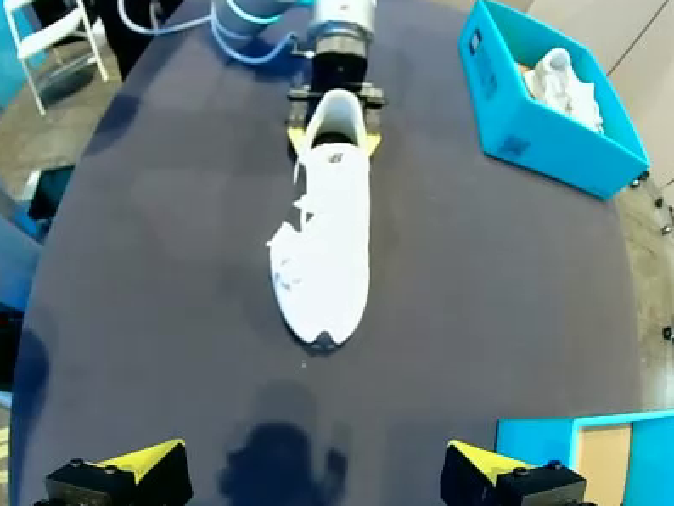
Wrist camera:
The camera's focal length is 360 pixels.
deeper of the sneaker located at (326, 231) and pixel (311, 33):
pixel (311, 33)
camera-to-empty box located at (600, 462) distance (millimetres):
360
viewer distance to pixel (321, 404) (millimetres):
363
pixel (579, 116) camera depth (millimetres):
524
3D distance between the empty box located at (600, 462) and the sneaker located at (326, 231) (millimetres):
520
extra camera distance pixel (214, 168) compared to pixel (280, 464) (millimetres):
137
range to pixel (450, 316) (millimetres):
424
